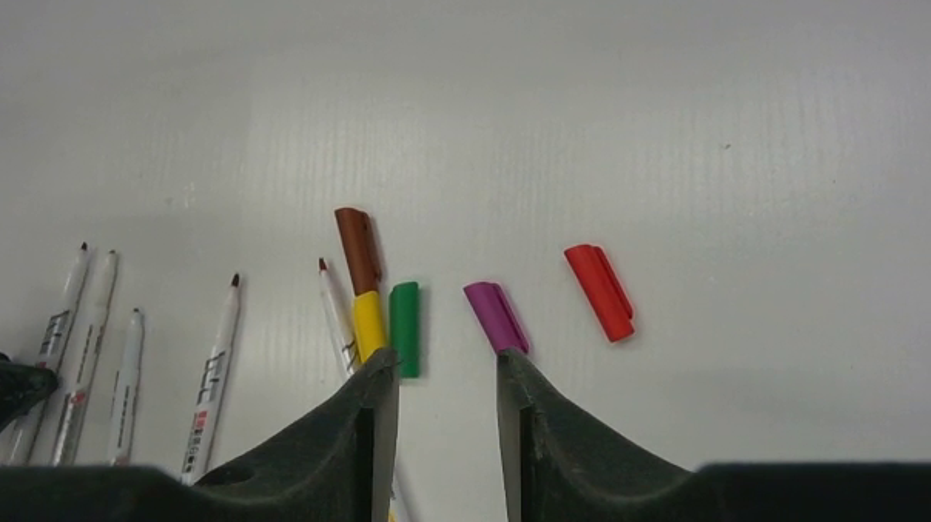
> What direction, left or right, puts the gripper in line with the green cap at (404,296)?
Left.
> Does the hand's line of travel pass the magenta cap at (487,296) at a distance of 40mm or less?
Nope.
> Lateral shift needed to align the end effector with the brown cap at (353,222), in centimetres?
4cm left.
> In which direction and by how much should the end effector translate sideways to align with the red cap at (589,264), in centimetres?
6cm right.
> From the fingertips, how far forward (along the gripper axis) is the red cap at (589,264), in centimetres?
8cm.
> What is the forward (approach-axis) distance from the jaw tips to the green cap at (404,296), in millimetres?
84mm.
